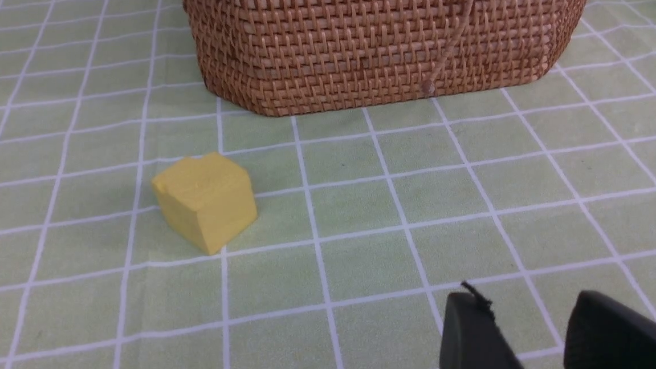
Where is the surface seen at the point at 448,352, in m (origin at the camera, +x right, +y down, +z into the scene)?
(0.024, 0.033, 0.101)

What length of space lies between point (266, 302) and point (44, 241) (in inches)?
5.05

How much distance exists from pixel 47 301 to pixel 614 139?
32.5 centimetres

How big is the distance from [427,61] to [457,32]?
0.024 metres

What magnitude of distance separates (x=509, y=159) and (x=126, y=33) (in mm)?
315

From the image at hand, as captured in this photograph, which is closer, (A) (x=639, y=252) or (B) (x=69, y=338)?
(B) (x=69, y=338)

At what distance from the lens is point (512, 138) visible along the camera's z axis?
0.317 m

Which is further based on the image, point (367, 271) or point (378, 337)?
point (367, 271)

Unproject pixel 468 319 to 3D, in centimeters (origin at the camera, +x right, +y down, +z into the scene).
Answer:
(2.6, 2.5, 9.7)

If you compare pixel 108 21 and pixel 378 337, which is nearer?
pixel 378 337

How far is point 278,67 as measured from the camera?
1.034ft

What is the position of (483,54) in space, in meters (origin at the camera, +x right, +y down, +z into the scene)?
(0.098, -0.082, 0.331)

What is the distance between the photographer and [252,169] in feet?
1.004

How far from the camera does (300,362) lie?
0.721 feet

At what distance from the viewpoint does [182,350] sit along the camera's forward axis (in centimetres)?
22.6

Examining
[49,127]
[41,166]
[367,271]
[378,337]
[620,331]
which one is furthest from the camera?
[49,127]

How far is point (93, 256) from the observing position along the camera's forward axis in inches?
10.40

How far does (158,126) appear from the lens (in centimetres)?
33.7

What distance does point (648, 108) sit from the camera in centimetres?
33.1

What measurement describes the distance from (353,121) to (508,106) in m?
0.102

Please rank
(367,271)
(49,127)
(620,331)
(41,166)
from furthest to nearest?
(49,127)
(41,166)
(367,271)
(620,331)

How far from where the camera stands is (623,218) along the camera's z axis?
10.61 inches

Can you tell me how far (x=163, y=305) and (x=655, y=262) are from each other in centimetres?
23.7
